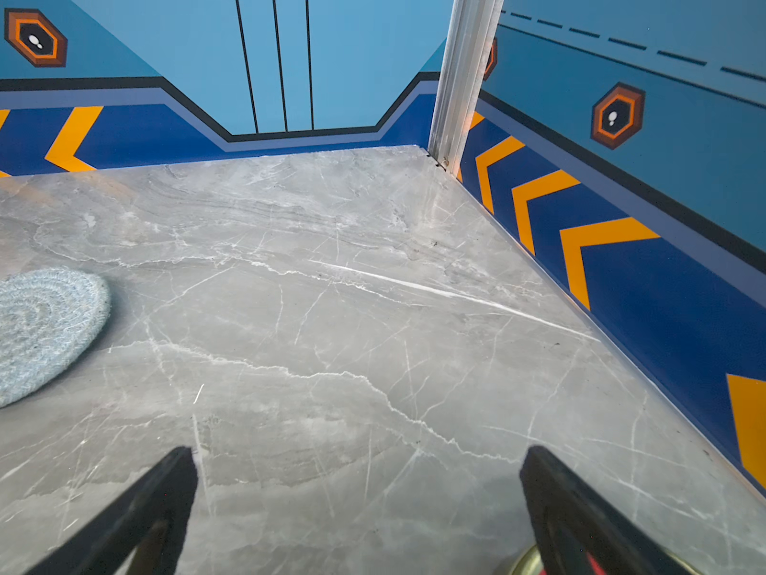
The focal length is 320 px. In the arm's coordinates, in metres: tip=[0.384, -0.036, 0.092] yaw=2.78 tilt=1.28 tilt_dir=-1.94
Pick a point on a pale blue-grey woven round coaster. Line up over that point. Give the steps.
Pale blue-grey woven round coaster: pixel (5, 336)
Where the gripper would land: (351, 531)
Error right in the image: about -0.212 m
Error up in the image: about 0.086 m
Image right, in the arm's axes = (cos(yaw), sin(yaw)) = (cos(2.78), sin(2.78)) = (-0.935, 0.354)
Image up, in the arm's axes = (-sin(yaw), cos(yaw)) = (-0.354, -0.935)
Move = error right * image right + error up * image up = -0.212 * (-0.935, 0.354) + 0.086 * (-0.354, -0.935) = (0.168, -0.155) m
Goal = tip + move = (0.384, -0.036) + (0.168, -0.155) = (0.552, -0.191) m
Length of the move = sqrt(0.168^2 + (-0.155)^2) = 0.229 m
Already lined up (within 0.02 m)? 0.229 >= 0.02, so no
